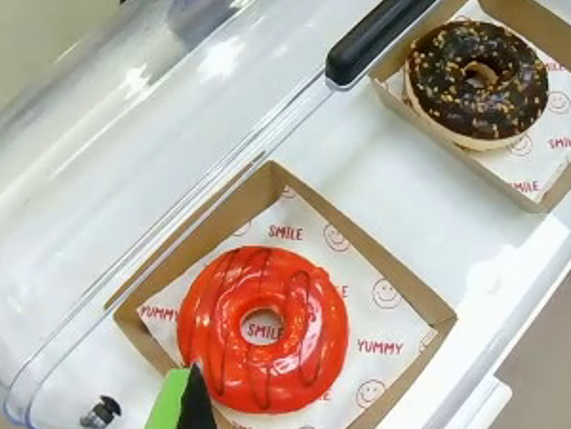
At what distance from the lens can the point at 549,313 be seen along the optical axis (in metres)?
0.40

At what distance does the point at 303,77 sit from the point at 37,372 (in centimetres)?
13.9

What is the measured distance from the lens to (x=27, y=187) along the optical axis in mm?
253

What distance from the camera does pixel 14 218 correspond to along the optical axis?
0.813ft

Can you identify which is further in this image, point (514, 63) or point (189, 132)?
point (514, 63)

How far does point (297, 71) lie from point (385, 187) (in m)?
0.19

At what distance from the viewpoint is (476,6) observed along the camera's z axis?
46.8cm

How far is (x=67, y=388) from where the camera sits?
368 millimetres

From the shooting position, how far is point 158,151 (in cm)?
24.6

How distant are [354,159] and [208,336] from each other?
149 millimetres

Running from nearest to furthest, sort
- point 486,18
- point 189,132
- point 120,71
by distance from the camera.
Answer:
point 189,132 → point 120,71 → point 486,18

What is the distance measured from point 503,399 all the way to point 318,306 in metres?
0.12

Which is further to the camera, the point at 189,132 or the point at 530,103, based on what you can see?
the point at 530,103

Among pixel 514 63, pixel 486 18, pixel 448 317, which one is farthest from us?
pixel 486 18

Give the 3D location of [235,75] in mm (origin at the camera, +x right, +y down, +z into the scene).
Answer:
(-19, -52, 254)

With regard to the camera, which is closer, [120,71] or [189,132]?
[189,132]

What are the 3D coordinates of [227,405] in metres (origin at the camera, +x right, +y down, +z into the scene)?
(-0.033, 0.102, 0.359)

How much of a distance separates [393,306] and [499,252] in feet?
0.24

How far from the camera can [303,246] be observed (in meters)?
0.41

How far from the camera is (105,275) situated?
8.89 inches

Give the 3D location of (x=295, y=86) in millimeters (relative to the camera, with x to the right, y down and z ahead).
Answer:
(3, -46, 245)

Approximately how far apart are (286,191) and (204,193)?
18.6 cm

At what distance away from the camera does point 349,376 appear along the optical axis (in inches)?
15.20
